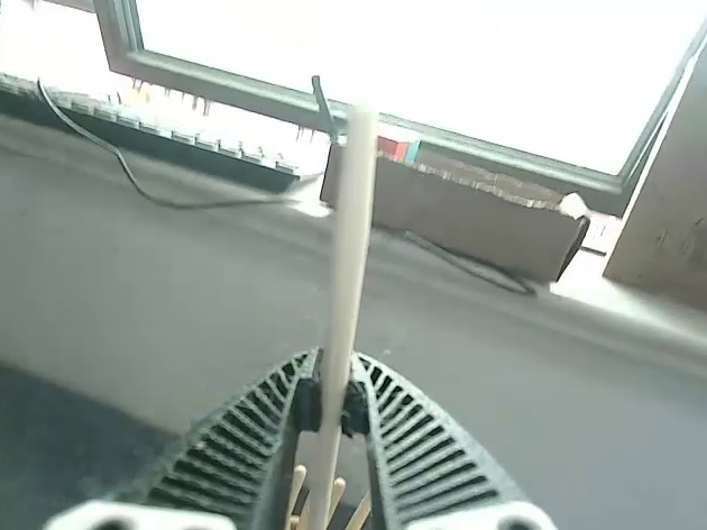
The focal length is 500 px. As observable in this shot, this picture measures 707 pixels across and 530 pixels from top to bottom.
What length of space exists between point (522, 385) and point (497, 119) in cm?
43.5

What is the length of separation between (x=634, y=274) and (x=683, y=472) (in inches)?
6.02

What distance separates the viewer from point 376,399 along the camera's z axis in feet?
0.357

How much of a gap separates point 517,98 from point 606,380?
1.432 ft

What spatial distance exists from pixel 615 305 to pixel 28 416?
1.732 feet

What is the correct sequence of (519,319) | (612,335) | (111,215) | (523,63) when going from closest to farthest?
(612,335)
(519,319)
(111,215)
(523,63)

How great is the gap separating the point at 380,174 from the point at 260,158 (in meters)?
0.101

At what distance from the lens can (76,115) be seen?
0.412 metres

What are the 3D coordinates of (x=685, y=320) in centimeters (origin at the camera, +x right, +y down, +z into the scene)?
(23.5, 3.9, 35.5)

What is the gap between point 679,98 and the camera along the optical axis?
1.195ft

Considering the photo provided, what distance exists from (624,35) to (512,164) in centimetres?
19.6

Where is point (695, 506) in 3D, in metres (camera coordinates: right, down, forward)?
(0.263, 0.186, 0.381)

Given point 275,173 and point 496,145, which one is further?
point 496,145

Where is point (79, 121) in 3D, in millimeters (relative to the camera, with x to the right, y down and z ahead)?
(-221, -115, 414)

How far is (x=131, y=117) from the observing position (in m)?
0.421

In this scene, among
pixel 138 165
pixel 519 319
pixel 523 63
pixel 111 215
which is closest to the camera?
pixel 519 319

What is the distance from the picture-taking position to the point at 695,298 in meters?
0.377

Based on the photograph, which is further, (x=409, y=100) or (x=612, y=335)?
(x=409, y=100)

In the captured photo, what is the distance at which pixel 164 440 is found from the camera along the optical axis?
1.659ft

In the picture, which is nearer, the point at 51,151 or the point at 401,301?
the point at 401,301

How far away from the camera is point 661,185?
375 mm

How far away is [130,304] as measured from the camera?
0.489 metres

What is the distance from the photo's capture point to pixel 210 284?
0.457 metres
